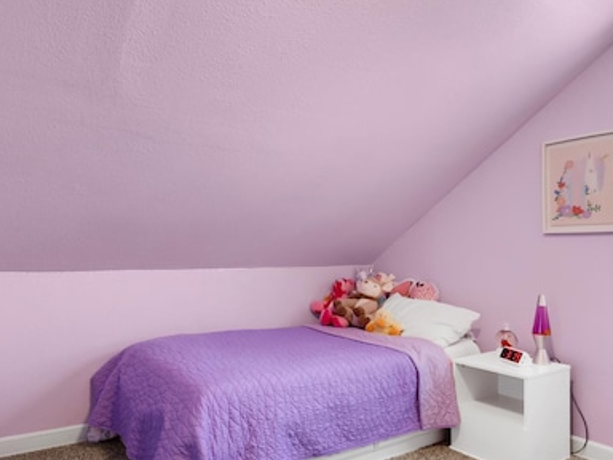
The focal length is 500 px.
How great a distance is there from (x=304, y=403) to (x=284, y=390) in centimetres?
11

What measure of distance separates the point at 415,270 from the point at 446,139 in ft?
3.64

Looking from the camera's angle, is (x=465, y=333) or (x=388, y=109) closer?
(x=388, y=109)

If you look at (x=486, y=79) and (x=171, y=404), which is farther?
(x=486, y=79)

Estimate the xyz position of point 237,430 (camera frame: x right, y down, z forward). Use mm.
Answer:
(-283, 808, 1951)

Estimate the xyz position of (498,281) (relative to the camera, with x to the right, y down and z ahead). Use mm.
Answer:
(1173, 327, 3174)

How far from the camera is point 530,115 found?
303 cm

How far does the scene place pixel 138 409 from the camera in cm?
219

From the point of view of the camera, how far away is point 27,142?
1.91m

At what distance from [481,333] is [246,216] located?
1.68 meters

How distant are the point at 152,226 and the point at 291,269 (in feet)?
4.14

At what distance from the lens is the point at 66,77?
5.69 ft

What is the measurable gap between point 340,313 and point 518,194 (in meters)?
1.33

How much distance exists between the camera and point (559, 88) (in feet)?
9.54

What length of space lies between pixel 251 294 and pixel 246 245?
45cm

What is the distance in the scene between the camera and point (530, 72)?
8.81 feet

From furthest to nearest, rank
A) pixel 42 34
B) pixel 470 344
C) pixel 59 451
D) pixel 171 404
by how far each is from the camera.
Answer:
pixel 470 344, pixel 59 451, pixel 171 404, pixel 42 34

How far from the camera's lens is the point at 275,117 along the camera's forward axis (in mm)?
2301

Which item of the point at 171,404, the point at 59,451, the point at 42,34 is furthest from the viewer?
the point at 59,451

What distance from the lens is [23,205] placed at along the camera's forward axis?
85.3 inches

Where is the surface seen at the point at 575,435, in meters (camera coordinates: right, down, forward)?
(1.44, 1.11, 2.77)

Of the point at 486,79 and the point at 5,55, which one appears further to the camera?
the point at 486,79

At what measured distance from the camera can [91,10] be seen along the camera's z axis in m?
1.57
